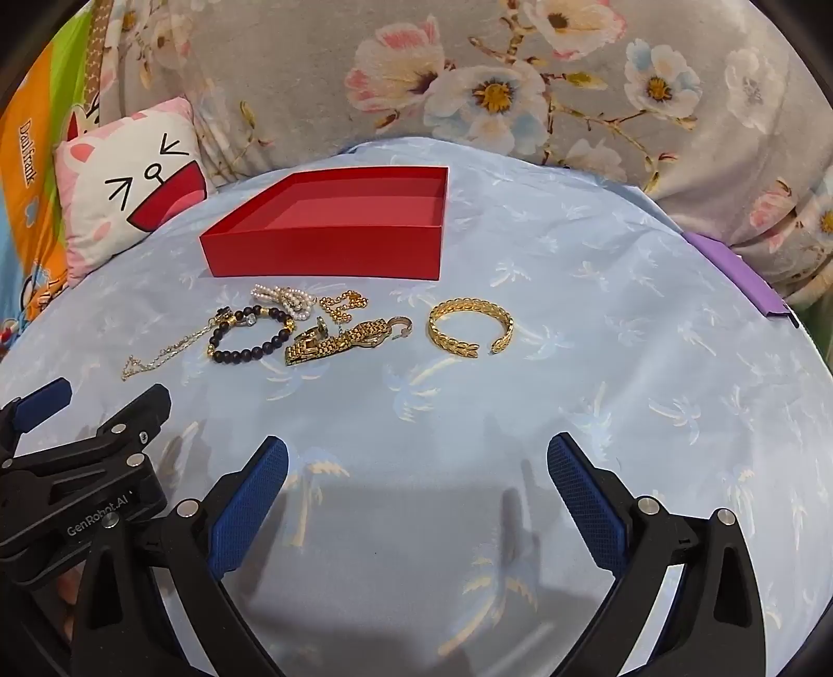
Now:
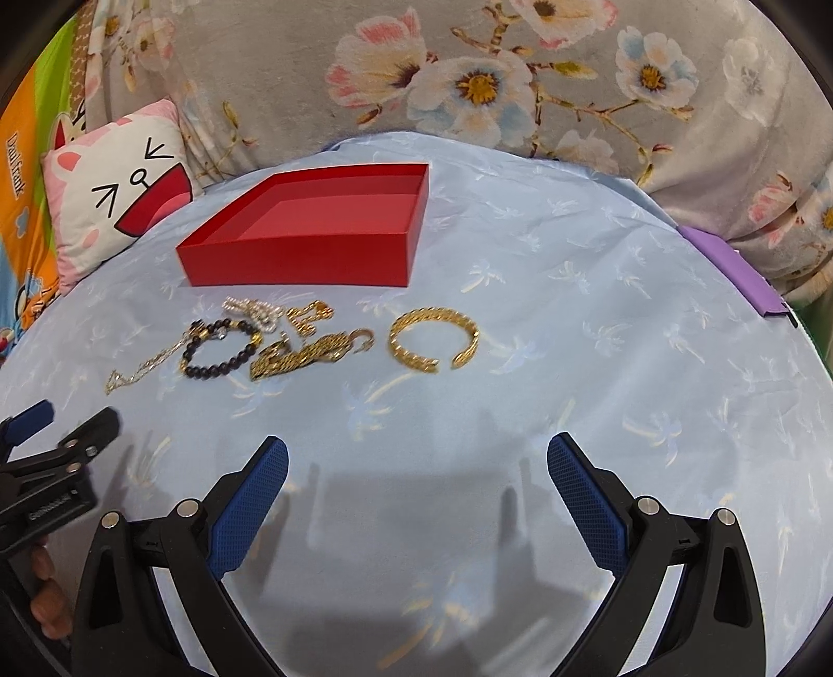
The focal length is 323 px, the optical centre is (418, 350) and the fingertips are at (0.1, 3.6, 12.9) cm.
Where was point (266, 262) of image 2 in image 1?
[297, 252]
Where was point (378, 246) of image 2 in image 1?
[410, 239]
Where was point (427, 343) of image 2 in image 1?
[466, 330]
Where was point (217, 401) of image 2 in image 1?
[251, 385]
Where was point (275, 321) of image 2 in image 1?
[308, 308]
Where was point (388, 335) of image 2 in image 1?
[427, 322]
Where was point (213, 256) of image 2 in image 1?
[238, 246]
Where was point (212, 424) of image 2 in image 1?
[247, 407]
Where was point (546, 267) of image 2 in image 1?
[566, 266]
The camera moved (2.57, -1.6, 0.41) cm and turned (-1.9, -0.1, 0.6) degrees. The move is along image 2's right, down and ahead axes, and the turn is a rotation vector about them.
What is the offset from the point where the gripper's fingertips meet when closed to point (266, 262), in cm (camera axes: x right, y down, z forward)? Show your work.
In image 1: (297, 252)
Lens distortion: too large to triangulate
Depth: about 25.6 cm
Right of the camera: about -13.4 cm
Down from the camera: about -7.8 cm
From the fingertips = (right, down, depth) - fingertips = (-13.4, -7.8, 25.6) - (0.1, 3.6, 12.9) = (-13.5, -11.4, 12.7) cm
Would closing now pinch that exact spot? no
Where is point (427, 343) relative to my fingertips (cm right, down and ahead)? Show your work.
In image 1: (466, 330)
Lens distortion: small
Without the rotation = (466, 330) rotated by (1.9, 0.1, -0.6) degrees = (466, 319)
Parallax in x = 466 - 427 = 39 px
Pixels from centre = 466 - 418 = 48 px
Depth = (focal length * move right - pixels from centre * move ahead) / parallax = (323 * 2.57 - 48 * 0.41) / 39 = (830.11 - 19.68) / 39 = 810.43 / 39 = 20.8 cm
Right of the camera = (x - centre x) * depth / focal length = (427 - 418) * 20.8 / 323 = 0.6 cm
Down from the camera = (y - centre y) * depth / focal length = (343 - 350) * 20.8 / 323 = -0.5 cm
From the fingertips = (right, down, depth) - fingertips = (0.6, -0.5, 20.8) - (0.1, 3.6, 12.9) = (0.5, -4.1, 7.9) cm
Would closing now pinch that exact spot? no
